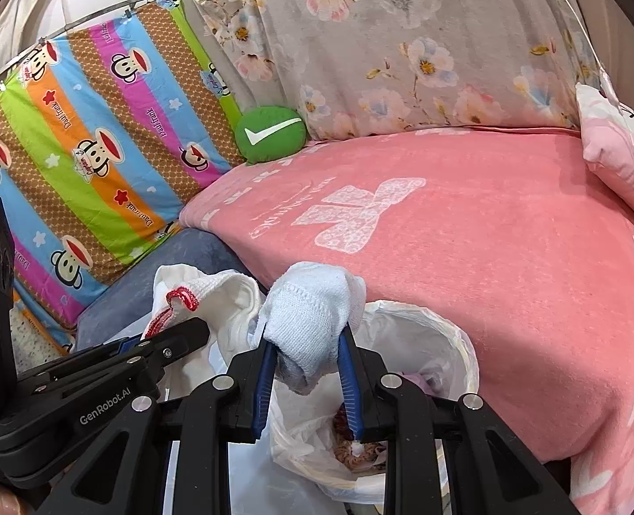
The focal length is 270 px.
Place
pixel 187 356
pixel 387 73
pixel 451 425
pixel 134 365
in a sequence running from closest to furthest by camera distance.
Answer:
pixel 451 425, pixel 134 365, pixel 187 356, pixel 387 73

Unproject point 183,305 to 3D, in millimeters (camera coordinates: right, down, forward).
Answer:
(-68, 24, 125)

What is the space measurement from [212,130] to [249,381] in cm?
132.9

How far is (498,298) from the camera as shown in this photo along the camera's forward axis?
264mm

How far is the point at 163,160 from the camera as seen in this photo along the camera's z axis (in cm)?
99.5

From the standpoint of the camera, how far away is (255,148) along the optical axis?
1217 millimetres

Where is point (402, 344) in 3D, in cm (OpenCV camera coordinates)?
(12.9, 12.8, 37.6)

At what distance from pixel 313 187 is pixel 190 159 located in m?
0.696

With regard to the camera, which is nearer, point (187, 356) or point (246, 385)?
point (246, 385)

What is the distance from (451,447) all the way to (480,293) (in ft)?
0.890

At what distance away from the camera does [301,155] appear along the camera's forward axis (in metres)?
1.061

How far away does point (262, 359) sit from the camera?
0.300 ft

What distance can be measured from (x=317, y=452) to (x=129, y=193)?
44.90 inches

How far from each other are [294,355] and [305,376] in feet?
0.044

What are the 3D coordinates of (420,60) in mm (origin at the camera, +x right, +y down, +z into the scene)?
(320, -604, 628)

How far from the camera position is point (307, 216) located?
596mm

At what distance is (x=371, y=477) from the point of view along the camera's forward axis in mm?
188

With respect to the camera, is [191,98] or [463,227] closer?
[463,227]

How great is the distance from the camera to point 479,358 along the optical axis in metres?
0.271

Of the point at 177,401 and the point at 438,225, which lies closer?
the point at 177,401

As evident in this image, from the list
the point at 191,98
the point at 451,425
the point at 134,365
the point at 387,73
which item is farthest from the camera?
the point at 191,98

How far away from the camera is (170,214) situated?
3.604 ft

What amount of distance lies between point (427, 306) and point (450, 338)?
0.173ft
